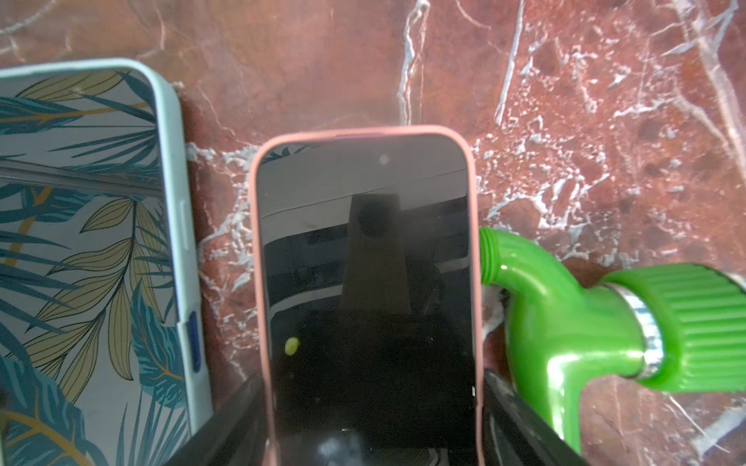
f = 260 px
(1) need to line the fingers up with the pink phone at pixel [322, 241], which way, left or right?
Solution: Left
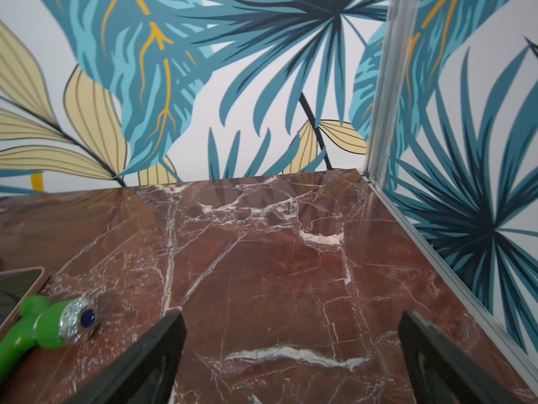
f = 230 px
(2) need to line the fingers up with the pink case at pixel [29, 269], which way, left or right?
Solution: Left
